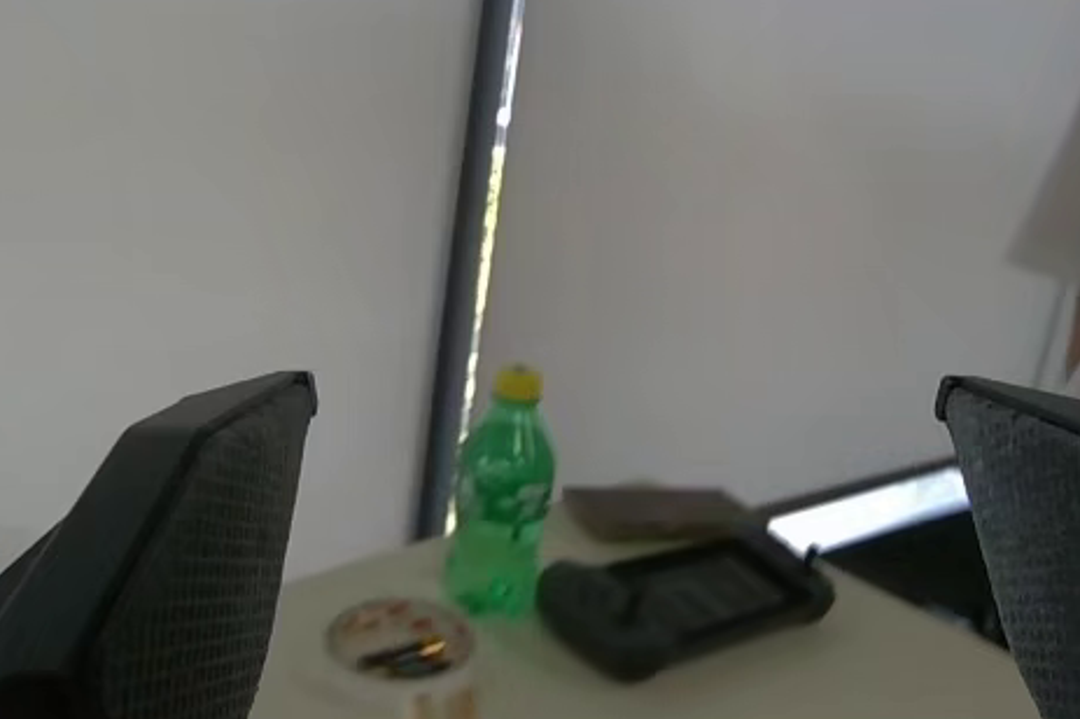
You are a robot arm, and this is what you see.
the green bottle actual length (metres): 0.163
object width the green bottle (metres): 0.062
